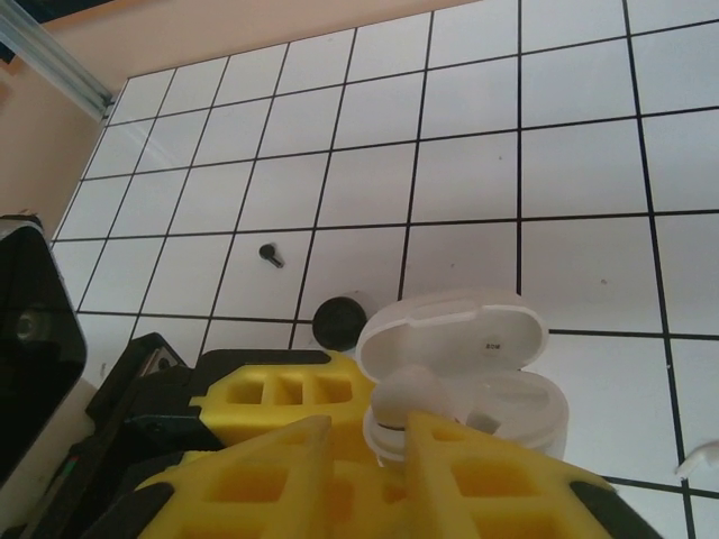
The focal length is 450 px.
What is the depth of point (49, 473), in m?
0.11
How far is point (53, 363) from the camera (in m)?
0.10
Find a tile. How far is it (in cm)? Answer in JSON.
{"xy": [588, 270], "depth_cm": 34.9}
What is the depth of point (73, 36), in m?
0.66
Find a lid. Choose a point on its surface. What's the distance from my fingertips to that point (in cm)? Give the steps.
Where the fingertips would meet: at (369, 437), depth ≈ 9.3 cm
Lid: at (478, 330), depth ≈ 10.3 cm
Forward = object depth - fingertip depth = 10.3 - 9.3 = 1.0 cm
Right of the fingertips ≈ 2.5 cm
Down from the fingertips ≈ -2.1 cm
Distance = √(forward² + right² + down²) = √(1.0² + 2.5² + (-2.1)²) = 3.4 cm
